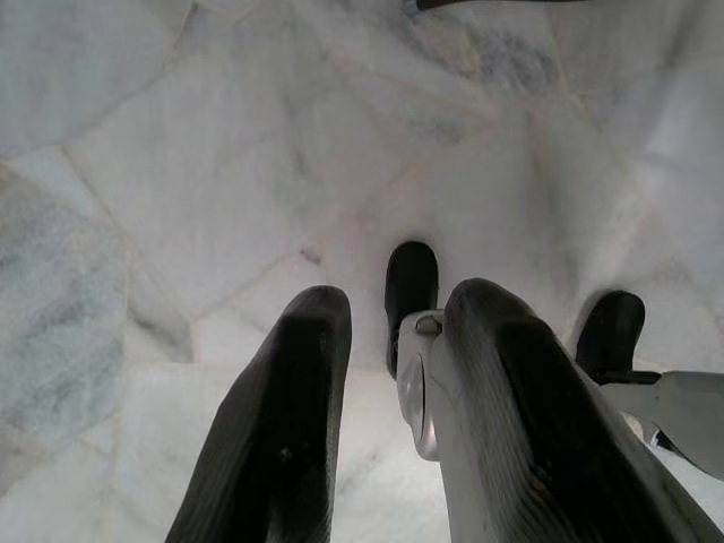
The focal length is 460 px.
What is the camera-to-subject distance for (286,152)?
66.5 cm

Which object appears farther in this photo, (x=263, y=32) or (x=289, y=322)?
(x=263, y=32)

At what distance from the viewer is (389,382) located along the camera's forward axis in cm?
67.4

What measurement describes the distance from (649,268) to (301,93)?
56.5cm

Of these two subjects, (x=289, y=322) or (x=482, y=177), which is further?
(x=482, y=177)

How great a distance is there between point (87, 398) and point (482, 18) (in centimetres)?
79.7

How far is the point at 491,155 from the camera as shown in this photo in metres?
0.662

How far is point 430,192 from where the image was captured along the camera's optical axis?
66.5 centimetres

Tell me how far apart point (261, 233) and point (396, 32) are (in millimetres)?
344

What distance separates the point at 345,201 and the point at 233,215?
0.163 m

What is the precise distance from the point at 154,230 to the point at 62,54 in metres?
0.295

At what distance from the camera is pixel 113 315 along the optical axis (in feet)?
2.227

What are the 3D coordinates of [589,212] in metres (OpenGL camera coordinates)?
(0.323, 0.080, -0.667)

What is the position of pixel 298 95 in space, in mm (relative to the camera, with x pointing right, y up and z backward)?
(-97, 247, -663)

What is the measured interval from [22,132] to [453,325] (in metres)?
0.815

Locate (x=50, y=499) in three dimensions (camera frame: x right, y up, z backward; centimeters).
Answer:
(-47.7, -35.1, -69.5)

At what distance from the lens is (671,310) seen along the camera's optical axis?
26.55 inches

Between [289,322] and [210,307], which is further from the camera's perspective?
[210,307]

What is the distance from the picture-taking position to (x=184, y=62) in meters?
0.671

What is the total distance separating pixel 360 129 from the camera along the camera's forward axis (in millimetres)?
662

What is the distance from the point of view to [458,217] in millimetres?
666
